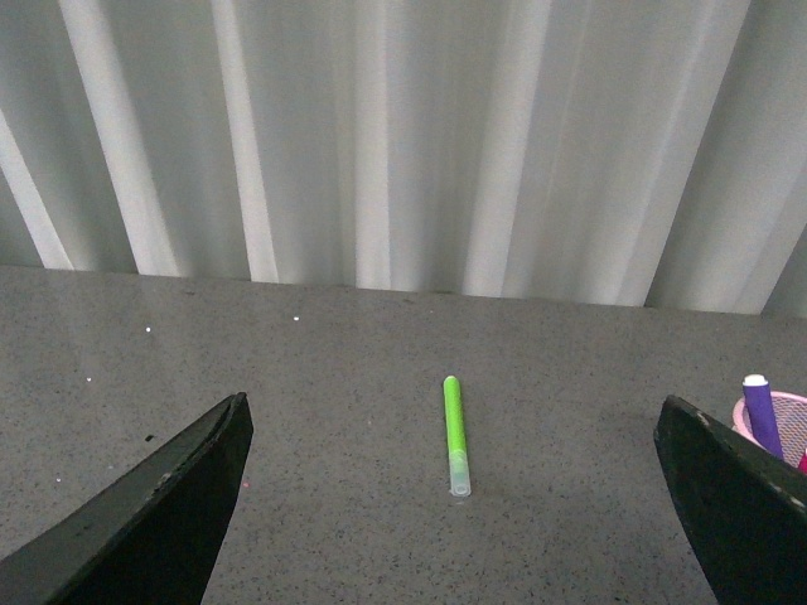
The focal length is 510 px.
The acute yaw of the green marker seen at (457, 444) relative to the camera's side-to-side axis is 89°.
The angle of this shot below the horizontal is 31°.
